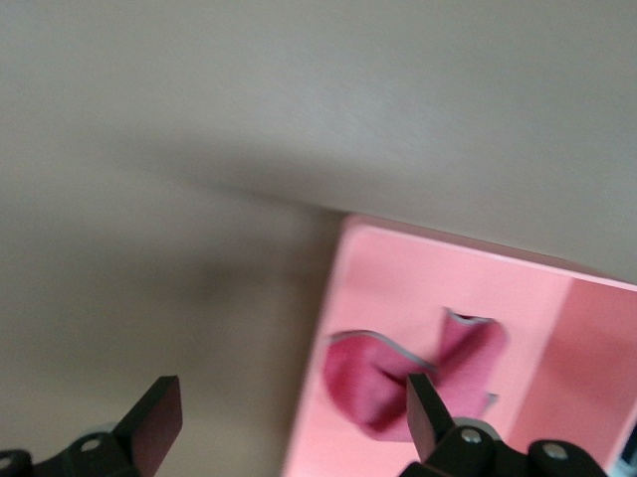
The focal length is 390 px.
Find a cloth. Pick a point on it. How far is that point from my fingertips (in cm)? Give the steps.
Where the fingertips would meet: pixel (295, 380), depth ≈ 16.4 cm
Cloth: pixel (383, 383), depth ≈ 34.6 cm
Forward = object depth − fingertip depth = 34.6 − 16.4 = 18.2 cm
Right of the fingertips ≈ 6.7 cm
Down from the fingertips ≈ 6.9 cm
Distance = √(forward² + right² + down²) = √(18.2² + 6.7² + 6.9²) = 20.6 cm
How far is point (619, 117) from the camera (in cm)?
32.8
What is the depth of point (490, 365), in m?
0.367
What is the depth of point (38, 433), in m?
0.395
